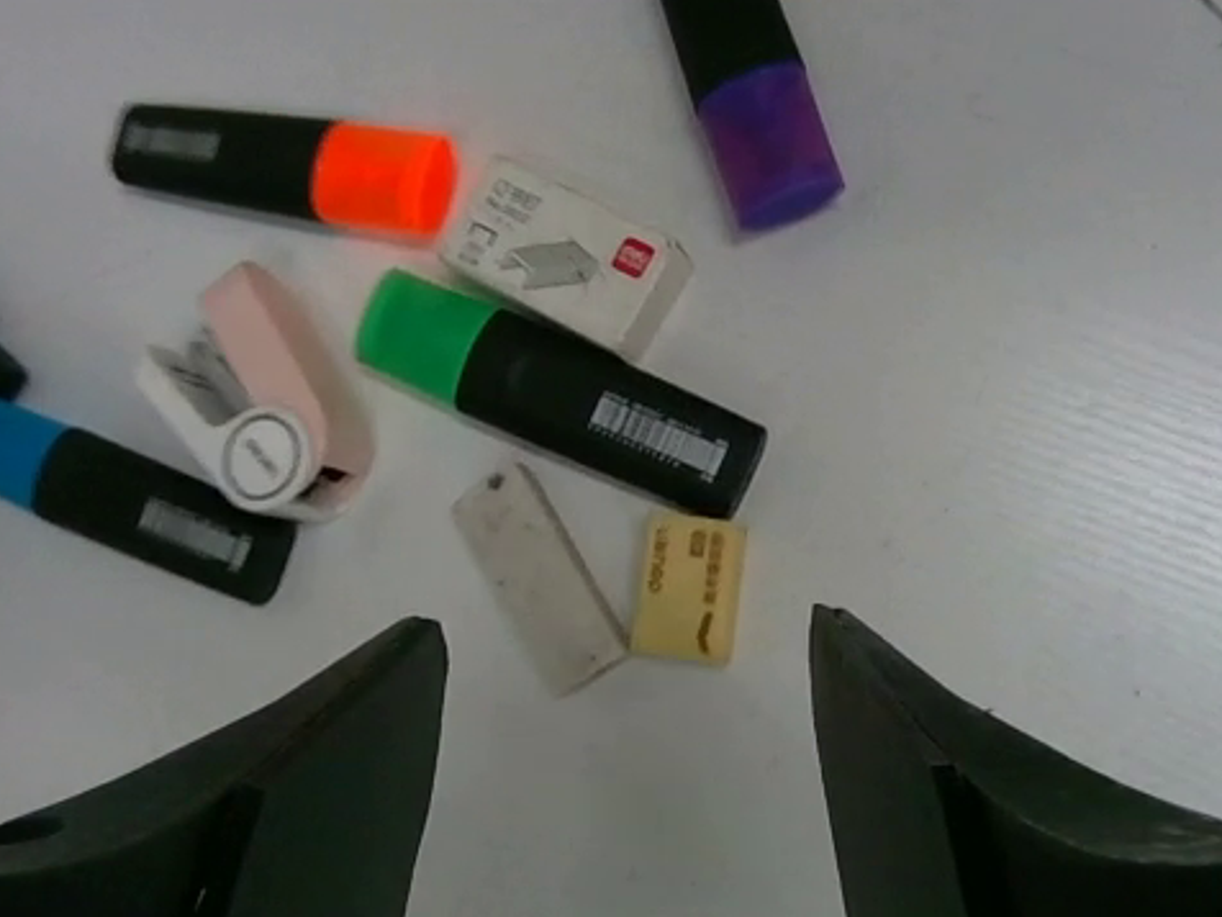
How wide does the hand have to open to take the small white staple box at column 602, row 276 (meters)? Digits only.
0.030
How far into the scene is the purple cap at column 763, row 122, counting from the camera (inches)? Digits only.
9.1
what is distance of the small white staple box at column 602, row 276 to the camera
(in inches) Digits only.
9.3
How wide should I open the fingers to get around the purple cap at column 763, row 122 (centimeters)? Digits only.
2.6
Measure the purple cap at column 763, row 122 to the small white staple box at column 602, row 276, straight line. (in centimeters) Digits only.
5.1
